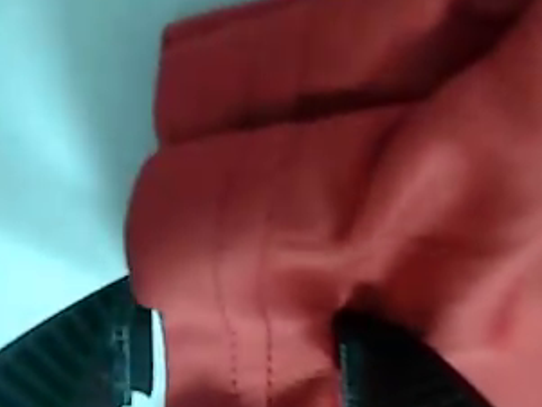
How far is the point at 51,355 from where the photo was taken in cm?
10.8

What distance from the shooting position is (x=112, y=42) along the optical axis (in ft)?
0.377

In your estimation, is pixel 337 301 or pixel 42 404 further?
pixel 337 301

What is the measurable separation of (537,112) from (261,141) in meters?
0.035

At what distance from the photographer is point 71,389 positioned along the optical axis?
0.102 m

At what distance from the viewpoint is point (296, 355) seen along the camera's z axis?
124mm

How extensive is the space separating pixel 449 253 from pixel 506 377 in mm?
25

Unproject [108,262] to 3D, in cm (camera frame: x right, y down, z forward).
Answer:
(-2.8, 1.0, 13.8)

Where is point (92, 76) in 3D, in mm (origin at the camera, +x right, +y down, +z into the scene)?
(-26, -19, 118)

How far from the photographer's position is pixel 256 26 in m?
0.110

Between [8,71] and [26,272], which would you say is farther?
[26,272]

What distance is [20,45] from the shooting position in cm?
11.5

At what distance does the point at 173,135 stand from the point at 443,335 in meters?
0.048

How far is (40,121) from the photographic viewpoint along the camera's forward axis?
0.401 feet

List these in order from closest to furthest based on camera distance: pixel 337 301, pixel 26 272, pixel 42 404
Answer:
pixel 42 404
pixel 337 301
pixel 26 272

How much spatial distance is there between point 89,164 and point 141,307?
0.024 m

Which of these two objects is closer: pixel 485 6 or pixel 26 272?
pixel 485 6

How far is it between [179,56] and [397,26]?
0.030 m

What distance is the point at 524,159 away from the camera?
0.350 ft

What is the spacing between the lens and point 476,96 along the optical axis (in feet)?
0.346

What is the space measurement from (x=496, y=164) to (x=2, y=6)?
0.070 meters

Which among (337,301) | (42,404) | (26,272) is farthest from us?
(26,272)

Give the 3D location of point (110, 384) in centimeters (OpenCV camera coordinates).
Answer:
(-2.3, 2.6, 11.4)
